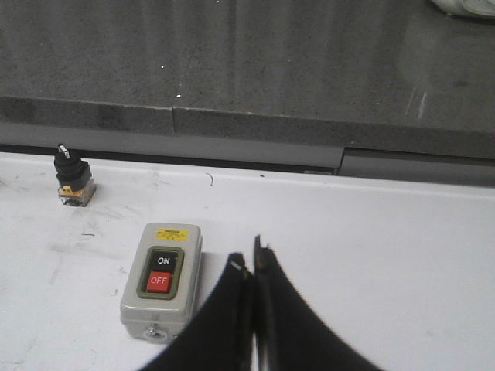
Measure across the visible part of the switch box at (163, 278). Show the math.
Real size ≈ 10.5 cm
Opposite edges: (148, 340), (177, 224)
Size in pixels = √((177 - 148)² + (340 - 224)²) = 120 px
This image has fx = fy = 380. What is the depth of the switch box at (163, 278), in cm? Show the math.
Depth = focal length · real size / size in pixels = 380 · 10.5 / 120 = 33.2 cm
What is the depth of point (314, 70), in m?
0.559
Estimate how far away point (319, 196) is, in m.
0.494
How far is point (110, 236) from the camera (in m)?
0.426
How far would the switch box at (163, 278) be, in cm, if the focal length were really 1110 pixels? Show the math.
Depth = focal length · real size / size in pixels = 1110 · 10.5 / 120 = 97.1 cm
